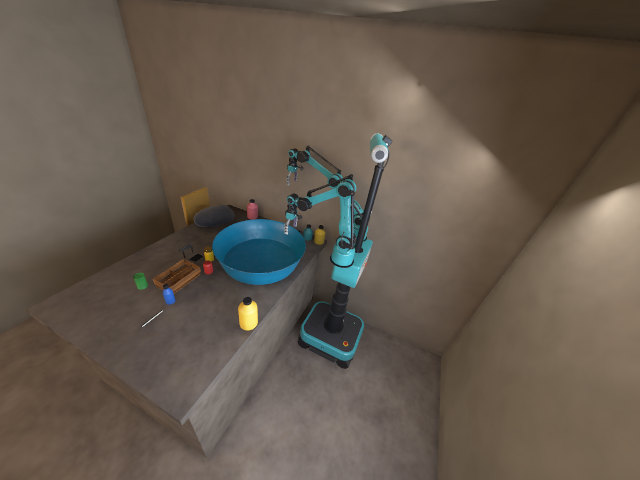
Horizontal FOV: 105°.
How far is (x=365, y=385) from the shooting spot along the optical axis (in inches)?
86.37

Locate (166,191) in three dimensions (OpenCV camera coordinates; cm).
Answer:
(-195.7, -61.8, 310.9)

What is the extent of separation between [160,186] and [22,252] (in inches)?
53.14

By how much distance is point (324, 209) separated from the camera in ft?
7.40

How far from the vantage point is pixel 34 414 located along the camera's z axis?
1735mm

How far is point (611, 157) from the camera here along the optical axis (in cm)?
122.2

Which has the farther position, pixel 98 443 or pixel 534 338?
pixel 98 443

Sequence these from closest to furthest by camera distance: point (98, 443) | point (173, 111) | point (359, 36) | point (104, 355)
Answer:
1. point (104, 355)
2. point (359, 36)
3. point (98, 443)
4. point (173, 111)

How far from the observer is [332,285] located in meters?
2.69

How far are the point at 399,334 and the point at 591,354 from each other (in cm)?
177.4

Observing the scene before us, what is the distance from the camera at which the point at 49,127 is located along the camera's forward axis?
2.00 meters

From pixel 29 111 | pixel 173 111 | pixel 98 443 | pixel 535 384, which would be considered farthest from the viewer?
pixel 173 111

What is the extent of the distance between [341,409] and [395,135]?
218.4cm

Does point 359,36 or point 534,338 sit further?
point 359,36

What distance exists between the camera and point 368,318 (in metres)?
2.70

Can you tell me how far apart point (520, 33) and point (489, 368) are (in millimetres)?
1936

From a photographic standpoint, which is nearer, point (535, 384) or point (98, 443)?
point (535, 384)

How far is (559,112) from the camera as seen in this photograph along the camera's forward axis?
1331mm

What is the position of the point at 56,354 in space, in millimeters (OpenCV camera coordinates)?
(-2240, 973, 2073)

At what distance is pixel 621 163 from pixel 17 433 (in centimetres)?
386.9

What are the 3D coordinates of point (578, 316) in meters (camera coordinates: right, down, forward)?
(1.138, 0.337, 1.074)

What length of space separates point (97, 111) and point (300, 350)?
9.612ft

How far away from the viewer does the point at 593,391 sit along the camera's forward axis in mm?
894
